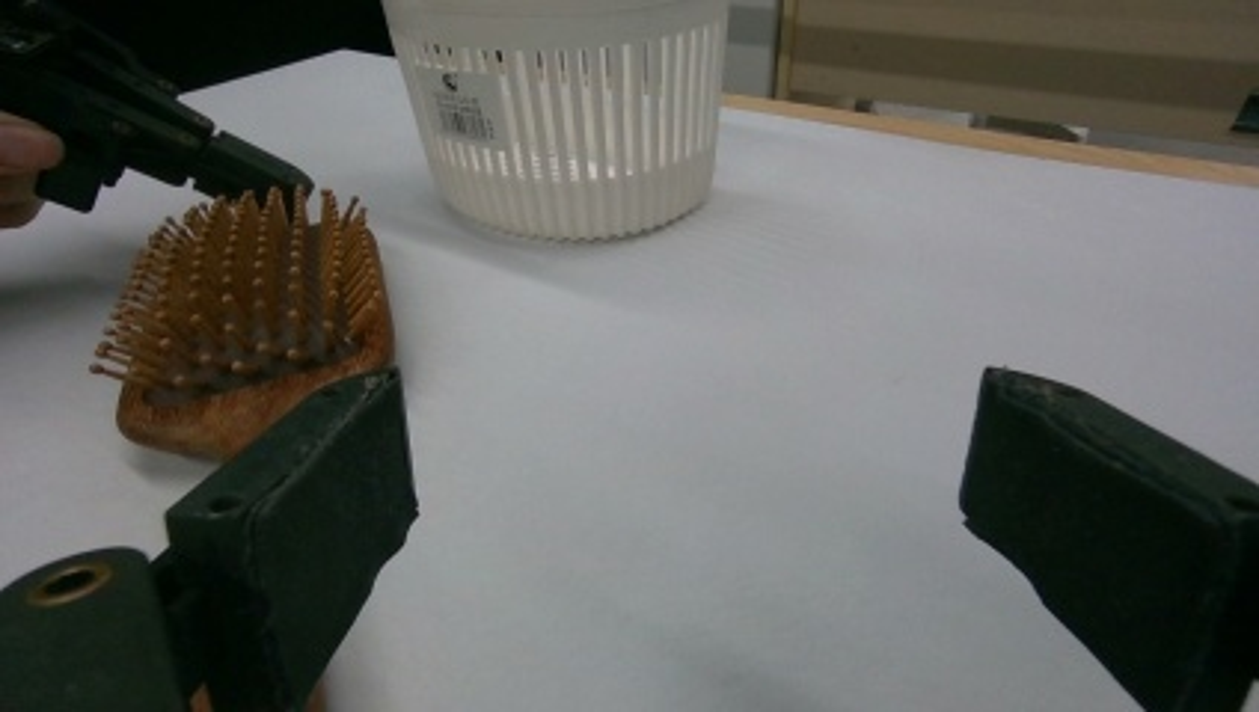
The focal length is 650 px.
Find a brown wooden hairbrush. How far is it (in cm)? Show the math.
Pixel: (250, 318)
Edge pixels: (124, 383), (372, 236)
Size in the image = sqrt((372 - 124)**2 + (383 - 236)**2) = 288 px
Real size ~ 9.3 cm
Depth = focal length * real size / size in the image = 650 * 9.3 / 288 = 21.0 cm
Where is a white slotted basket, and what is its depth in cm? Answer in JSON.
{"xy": [565, 87], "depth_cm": 24.5}
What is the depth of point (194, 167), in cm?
25.3
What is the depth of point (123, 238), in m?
0.318
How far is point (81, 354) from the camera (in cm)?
24.1
